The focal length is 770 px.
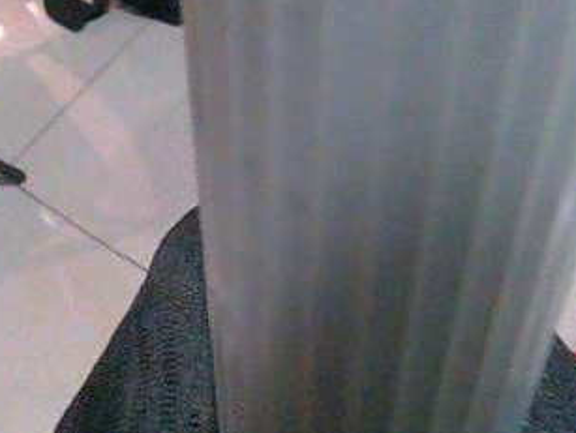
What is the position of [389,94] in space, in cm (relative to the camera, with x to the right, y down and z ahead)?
(0.6, -0.8, 4.9)

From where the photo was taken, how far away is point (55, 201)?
3.630ft

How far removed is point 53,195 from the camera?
1110 millimetres

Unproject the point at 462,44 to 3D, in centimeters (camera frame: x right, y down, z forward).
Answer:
(1.1, -1.1, 4.7)

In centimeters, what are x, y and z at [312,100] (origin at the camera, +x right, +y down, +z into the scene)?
(0.1, -0.8, 4.9)

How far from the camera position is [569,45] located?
0.047m

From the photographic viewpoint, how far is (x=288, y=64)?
49 millimetres

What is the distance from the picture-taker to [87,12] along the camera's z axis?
4.245 ft

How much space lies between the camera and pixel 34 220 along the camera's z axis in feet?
3.595

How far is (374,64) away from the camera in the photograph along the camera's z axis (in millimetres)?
48

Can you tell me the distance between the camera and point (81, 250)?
3.431ft

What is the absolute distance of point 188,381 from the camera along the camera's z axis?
0.203 ft
